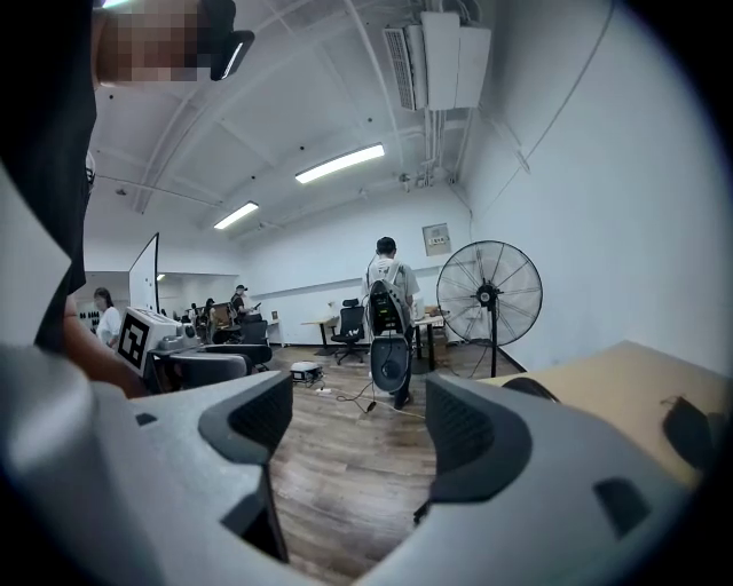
Can you tell how much farther the camera is from the spot at pixel (297, 177) than from the spot at pixel (386, 334) (m)? -> around 0.59 m
What's the camera-distance offset of the spot at pixel (322, 218) beyond the spot at pixel (316, 163) (m)? -> around 1.23 m
Tell me the distance from the viewpoint to the spot at pixel (214, 200). [m] -> around 2.72 m
From where this photo was taken, how far away is the spot at pixel (396, 152) (m)? -> around 2.33 m
